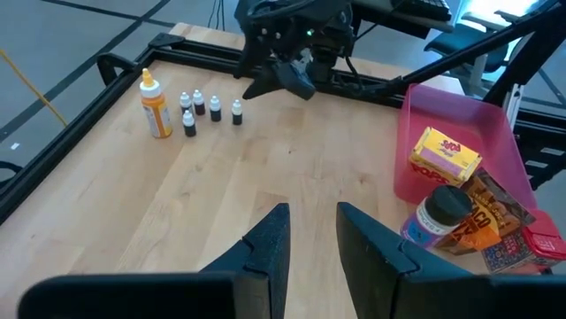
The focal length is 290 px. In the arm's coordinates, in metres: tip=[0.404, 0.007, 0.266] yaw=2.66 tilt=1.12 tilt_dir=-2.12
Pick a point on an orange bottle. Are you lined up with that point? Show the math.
Orange bottle: at (154, 105)
Going straight down, the gripper lands: below the image
Error right in the image ≈ -0.185 m
Error up in the image ≈ 0.295 m
Image right, in the arm's axes = (cos(yaw), sin(yaw)) = (cos(2.66), sin(2.66)) = (-0.886, 0.463)
Image up, in the arm's axes = (-sin(yaw), cos(yaw)) = (-0.463, -0.886)
Move = error right × image right + error up × image up = -0.185 × (-0.886, 0.463) + 0.295 × (-0.463, -0.886) = (0.027, -0.347) m
Target = tip + move = (0.404, 0.007) + (0.027, -0.347) = (0.431, -0.340) m
Length of the move = √(0.027² + (-0.347)²) = 0.348 m
Lined up (within 0.02 m)? 0.348 ≥ 0.02, so no
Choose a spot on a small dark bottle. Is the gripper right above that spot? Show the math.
Small dark bottle: at (236, 106)
Going straight down, the gripper lands: below the image
Error right in the image ≈ -0.069 m
Error up in the image ≈ 0.356 m
Image right, in the arm's axes = (cos(yaw), sin(yaw)) = (cos(2.66), sin(2.66)) = (-0.886, 0.463)
Image up, in the arm's axes = (-sin(yaw), cos(yaw)) = (-0.463, -0.886)
Move = error right × image right + error up × image up = -0.069 × (-0.886, 0.463) + 0.356 × (-0.463, -0.886) = (-0.104, -0.347) m
Target = tip + move = (0.404, 0.007) + (-0.104, -0.347) = (0.300, -0.340) m
Length of the move = √((-0.104)² + (-0.347)²) = 0.362 m
Lined up (within 0.02 m)? 0.362 ≥ 0.02, so no
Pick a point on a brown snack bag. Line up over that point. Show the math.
Brown snack bag: at (500, 215)
Going straight down, the gripper lands: below the image
Error right in the image ≈ 0.267 m
Error up in the image ≈ 0.125 m
Image right, in the arm's axes = (cos(yaw), sin(yaw)) = (cos(2.66), sin(2.66)) = (-0.886, 0.463)
Image up, in the arm's axes = (-sin(yaw), cos(yaw)) = (-0.463, -0.886)
Move = error right × image right + error up × image up = 0.267 × (-0.886, 0.463) + 0.125 × (-0.463, -0.886) = (-0.294, 0.013) m
Target = tip + move = (0.404, 0.007) + (-0.294, 0.013) = (0.110, 0.020) m
Length of the move = √((-0.294)² + 0.013²) = 0.294 m
Lined up before moving (within 0.02 m)? 0.294 ≥ 0.02, so no
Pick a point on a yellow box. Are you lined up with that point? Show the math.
Yellow box: at (443, 159)
Going straight down, the gripper lands: below the image
Error right in the image ≈ 0.217 m
Error up in the image ≈ 0.197 m
Image right, in the arm's axes = (cos(yaw), sin(yaw)) = (cos(2.66), sin(2.66)) = (-0.886, 0.463)
Image up, in the arm's axes = (-sin(yaw), cos(yaw)) = (-0.463, -0.886)
Move = error right × image right + error up × image up = 0.217 × (-0.886, 0.463) + 0.197 × (-0.463, -0.886) = (-0.283, -0.074) m
Target = tip + move = (0.404, 0.007) + (-0.283, -0.074) = (0.121, -0.067) m
Length of the move = √((-0.283)² + (-0.074)²) = 0.293 m
Lined up (within 0.02 m)? 0.293 ≥ 0.02, so no
